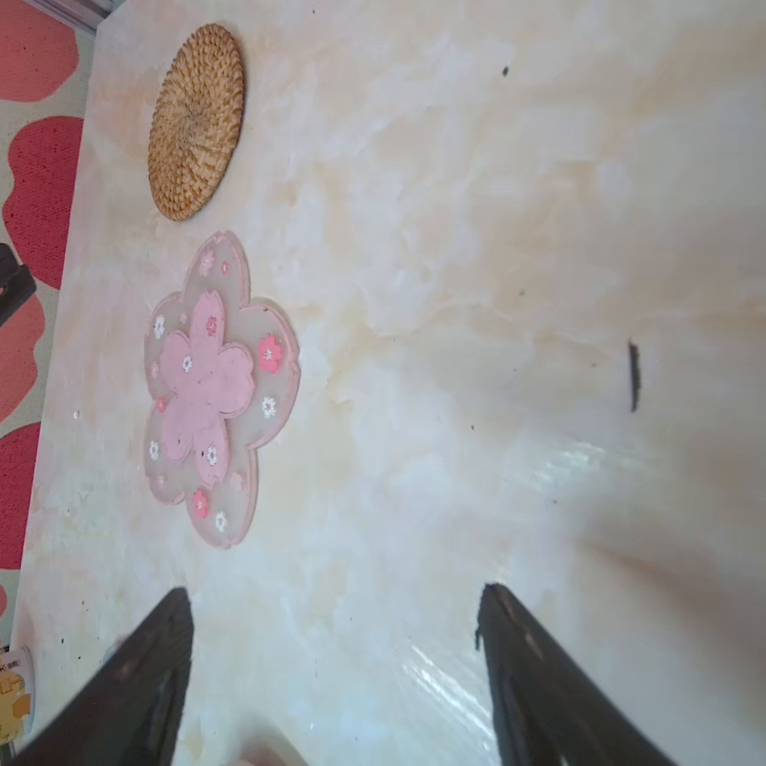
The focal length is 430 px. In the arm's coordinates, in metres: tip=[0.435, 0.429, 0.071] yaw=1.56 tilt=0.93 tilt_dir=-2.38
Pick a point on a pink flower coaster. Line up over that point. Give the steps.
Pink flower coaster: pixel (220, 368)
Going straight down, the gripper lands at: (444, 570)
Error right in the picture ~ -0.123 m
Error up in the picture ~ 0.071 m
Picture right, in the arm's axes = (cos(yaw), sin(yaw)) = (cos(1.56), sin(1.56)) = (0.011, 1.000)
Picture up, in the arm's axes = (-sin(yaw), cos(yaw)) = (-1.000, 0.011)
Move = error right * picture right + error up * picture up = -0.123 * (0.011, 1.000) + 0.071 * (-1.000, 0.011) = (-0.072, -0.122) m
Goal = tip + move = (0.435, 0.429) + (-0.072, -0.122) = (0.363, 0.307) m
Distance to move = sqrt((-0.072)**2 + (-0.122)**2) = 0.142 m
Lined up to begin with (within 0.02 m)? 0.142 >= 0.02, so no
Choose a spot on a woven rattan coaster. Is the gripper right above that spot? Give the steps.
Woven rattan coaster: pixel (198, 110)
Going straight down, the gripper lands at: (444, 570)
Error right in the picture ~ -0.148 m
Error up in the picture ~ 0.218 m
Picture right, in the arm's axes = (cos(yaw), sin(yaw)) = (cos(1.56), sin(1.56)) = (0.011, 1.000)
Picture up, in the arm's axes = (-sin(yaw), cos(yaw)) = (-1.000, 0.011)
Move = error right * picture right + error up * picture up = -0.148 * (0.011, 1.000) + 0.218 * (-1.000, 0.011) = (-0.220, -0.146) m
Goal = tip + move = (0.435, 0.429) + (-0.220, -0.146) = (0.215, 0.283) m
Distance to move = sqrt((-0.220)**2 + (-0.146)**2) = 0.264 m
Lined up (within 0.02 m)? 0.264 >= 0.02, so no
